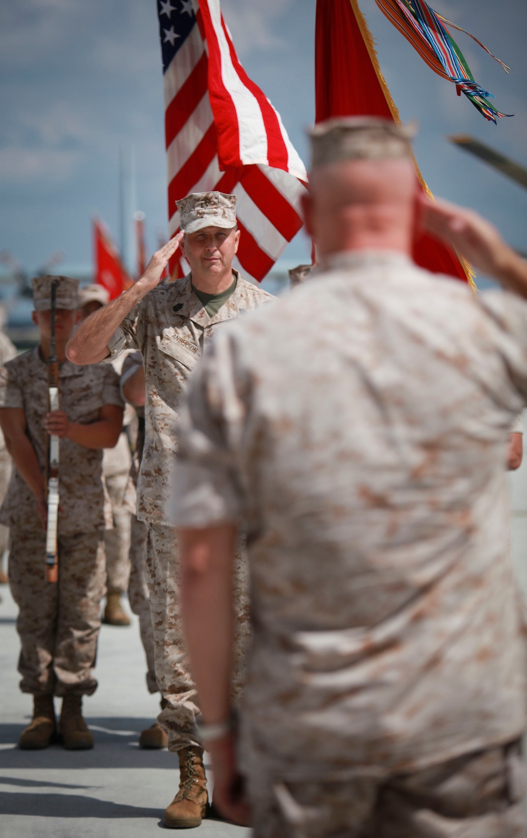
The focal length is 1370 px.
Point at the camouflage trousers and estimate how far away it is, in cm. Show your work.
Position in the image: (173, 634)
Edges: (170, 527), (192, 743)
Span in pixels = √((192 − 170)² + (743 − 527)²) = 217 px
Actual span ≈ 64.6 cm
Depth = focal length × actual span ÷ span in pixels = 1370 × 64.6 ÷ 217 = 407.8 cm
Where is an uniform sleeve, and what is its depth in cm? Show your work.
Position in the image: (211, 444)
Edges: (203, 526), (226, 330)
Span in pixels = √((226 − 203)² + (526 − 330)²) = 197 px
Actual span ≈ 35.9 cm
Depth = focal length × actual span ÷ span in pixels = 1370 × 35.9 ÷ 197 = 249.7 cm
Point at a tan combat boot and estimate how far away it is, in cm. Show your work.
Position in the image: (188, 792)
Edges: (183, 829), (196, 747)
Span in pixels = √((196 − 183)² + (829 − 747)²) = 83 px
Actual span ≈ 24.0 cm
Depth = focal length × actual span ÷ span in pixels = 1370 × 24.0 ÷ 83 = 396.1 cm
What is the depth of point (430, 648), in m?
2.43
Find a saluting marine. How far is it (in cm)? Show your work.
Position in the image: (168, 373)
Edges: (178, 202), (178, 825)
Span in pixels = 825 − 202 = 623 px
Actual span ≈ 187.7 cm
Depth = focal length × actual span ÷ span in pixels = 1370 × 187.7 ÷ 623 = 412.8 cm
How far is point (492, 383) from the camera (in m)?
2.47
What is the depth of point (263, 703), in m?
2.46
